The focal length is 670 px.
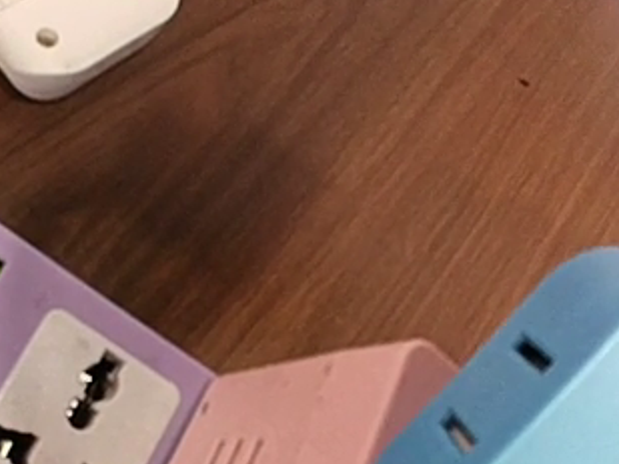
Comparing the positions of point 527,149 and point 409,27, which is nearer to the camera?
point 409,27

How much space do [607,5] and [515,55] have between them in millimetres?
153

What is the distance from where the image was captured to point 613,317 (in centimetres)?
6.9

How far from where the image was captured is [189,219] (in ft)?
0.60

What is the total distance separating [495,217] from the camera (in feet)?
0.87

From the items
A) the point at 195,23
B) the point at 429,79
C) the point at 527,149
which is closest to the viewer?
the point at 195,23

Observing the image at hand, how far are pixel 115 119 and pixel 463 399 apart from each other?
0.436ft

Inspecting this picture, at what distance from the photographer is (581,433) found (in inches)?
2.70

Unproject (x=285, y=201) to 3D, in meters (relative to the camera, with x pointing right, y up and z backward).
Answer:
(-0.007, 0.009, -0.205)

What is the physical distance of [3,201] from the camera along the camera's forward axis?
6.06 inches

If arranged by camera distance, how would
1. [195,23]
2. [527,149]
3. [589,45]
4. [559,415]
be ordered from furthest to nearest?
[589,45] > [527,149] > [195,23] > [559,415]

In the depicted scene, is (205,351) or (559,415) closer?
(559,415)

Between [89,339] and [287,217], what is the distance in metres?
0.09

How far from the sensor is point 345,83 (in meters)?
0.23

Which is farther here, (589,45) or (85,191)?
(589,45)

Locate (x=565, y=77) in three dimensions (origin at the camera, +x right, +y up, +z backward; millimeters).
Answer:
(135, 84, -335)

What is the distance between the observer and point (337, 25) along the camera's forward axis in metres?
0.24

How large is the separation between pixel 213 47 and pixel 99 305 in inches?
4.06

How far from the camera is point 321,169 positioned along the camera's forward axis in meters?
0.22

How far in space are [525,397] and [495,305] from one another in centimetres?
18.9

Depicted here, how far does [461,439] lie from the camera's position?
0.07 meters

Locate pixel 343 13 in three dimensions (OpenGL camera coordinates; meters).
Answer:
(0.014, 0.082, -0.243)

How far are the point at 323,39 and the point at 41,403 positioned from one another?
0.16 meters
